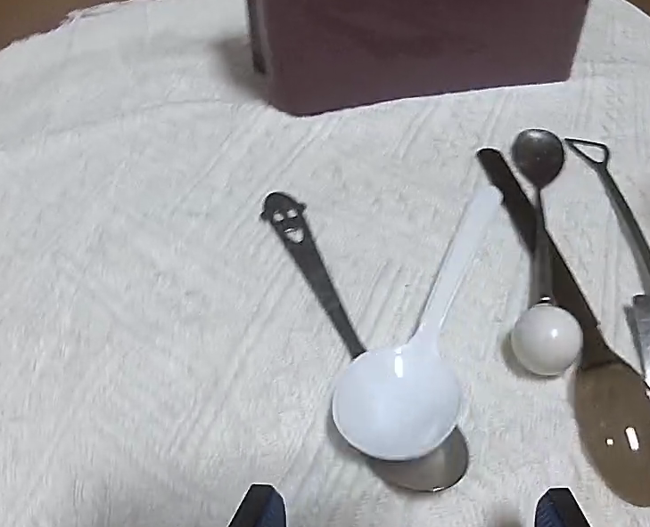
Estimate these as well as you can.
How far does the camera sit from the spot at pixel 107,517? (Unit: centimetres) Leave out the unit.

13.3

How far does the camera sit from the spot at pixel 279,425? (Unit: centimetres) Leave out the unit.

15.1

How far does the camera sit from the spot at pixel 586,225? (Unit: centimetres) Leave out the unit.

20.6

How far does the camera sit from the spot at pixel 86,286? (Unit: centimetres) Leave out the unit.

19.4

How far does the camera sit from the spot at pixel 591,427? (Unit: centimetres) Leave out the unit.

14.3

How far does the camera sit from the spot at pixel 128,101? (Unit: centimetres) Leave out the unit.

28.9

